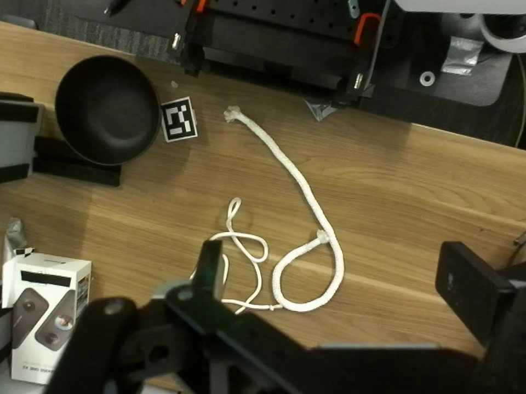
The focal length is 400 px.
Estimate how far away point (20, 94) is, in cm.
66.3
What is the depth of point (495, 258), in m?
0.71
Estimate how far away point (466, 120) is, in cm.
133.8
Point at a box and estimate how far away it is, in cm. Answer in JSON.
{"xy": [46, 279], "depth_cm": 71.2}
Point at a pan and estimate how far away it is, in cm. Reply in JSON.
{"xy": [107, 103], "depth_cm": 69.5}
